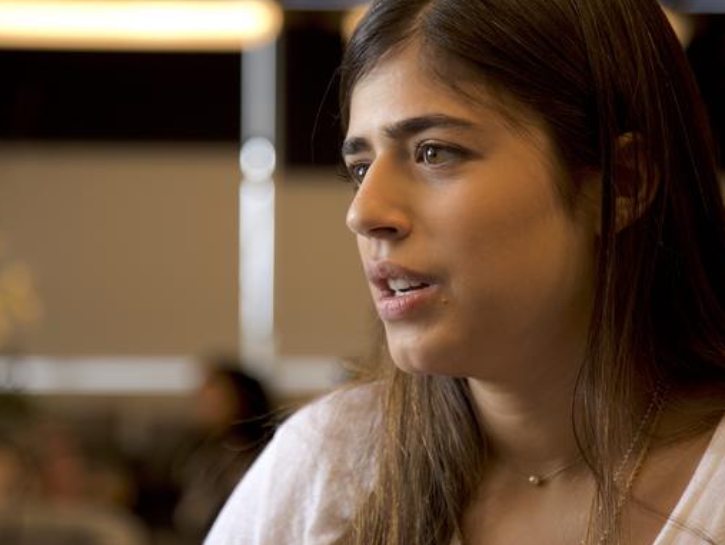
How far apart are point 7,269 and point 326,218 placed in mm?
2039

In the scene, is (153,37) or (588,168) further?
(153,37)

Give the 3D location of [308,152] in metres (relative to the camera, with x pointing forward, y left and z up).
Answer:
(8.86, 0.33, 0.73)

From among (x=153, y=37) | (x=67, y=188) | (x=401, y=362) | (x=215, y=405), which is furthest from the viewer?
(x=67, y=188)

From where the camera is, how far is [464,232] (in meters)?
1.25

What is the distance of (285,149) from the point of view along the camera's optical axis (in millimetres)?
9134

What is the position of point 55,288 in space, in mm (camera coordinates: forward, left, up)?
(9262, 1948, -100)

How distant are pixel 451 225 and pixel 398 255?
5 cm

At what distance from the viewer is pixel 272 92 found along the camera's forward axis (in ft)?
29.8

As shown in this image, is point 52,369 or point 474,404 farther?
point 52,369

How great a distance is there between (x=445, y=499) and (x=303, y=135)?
766cm

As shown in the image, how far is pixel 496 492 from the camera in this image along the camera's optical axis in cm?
143

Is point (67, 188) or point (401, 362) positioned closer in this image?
point (401, 362)

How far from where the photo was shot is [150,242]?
9306mm

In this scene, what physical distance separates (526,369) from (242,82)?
25.9 feet

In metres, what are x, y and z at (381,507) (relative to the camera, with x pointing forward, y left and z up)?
(1.42, -0.02, -0.23)

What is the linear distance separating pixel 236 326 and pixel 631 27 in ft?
26.8

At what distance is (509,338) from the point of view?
50.6 inches

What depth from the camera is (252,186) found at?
9.41 meters

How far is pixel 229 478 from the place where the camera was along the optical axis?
496 cm

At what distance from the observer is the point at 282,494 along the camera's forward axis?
57.9 inches

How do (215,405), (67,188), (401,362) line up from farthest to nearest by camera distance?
(67,188) > (215,405) > (401,362)

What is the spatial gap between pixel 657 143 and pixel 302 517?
505mm
